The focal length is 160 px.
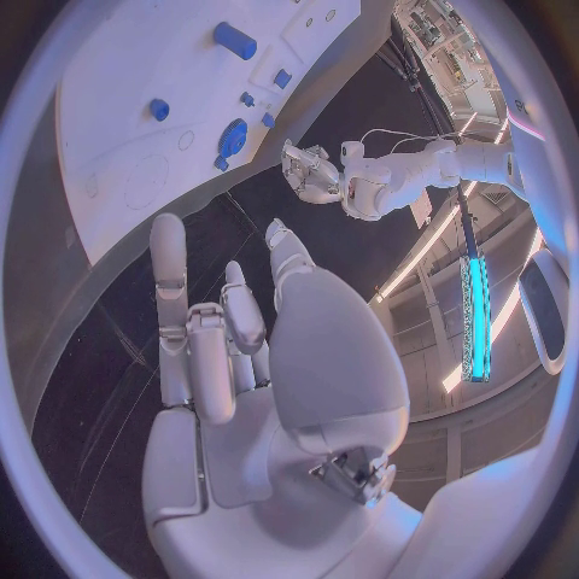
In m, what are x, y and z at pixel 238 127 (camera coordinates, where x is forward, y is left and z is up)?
(0.202, 0.073, 0.205)

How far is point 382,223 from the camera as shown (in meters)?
0.972

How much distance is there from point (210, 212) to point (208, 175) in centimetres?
56.9

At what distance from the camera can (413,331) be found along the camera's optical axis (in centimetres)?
203.6

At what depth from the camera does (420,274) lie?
1969mm

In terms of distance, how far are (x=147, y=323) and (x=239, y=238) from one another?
0.570 m

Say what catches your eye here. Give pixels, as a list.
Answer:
- board [134, 74]

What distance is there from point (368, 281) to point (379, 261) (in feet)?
0.482

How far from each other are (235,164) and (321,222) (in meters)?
0.759

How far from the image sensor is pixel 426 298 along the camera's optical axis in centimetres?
180.5

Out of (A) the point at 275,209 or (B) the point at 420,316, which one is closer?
(A) the point at 275,209

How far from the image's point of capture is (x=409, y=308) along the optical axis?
207.0cm

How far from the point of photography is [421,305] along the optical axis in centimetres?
201.8

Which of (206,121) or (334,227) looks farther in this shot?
(334,227)

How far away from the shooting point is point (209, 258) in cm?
75.1

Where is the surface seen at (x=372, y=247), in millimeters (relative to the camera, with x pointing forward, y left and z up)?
(1033, -617, 233)

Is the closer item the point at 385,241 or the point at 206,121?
the point at 206,121

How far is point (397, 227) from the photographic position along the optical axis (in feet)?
3.192
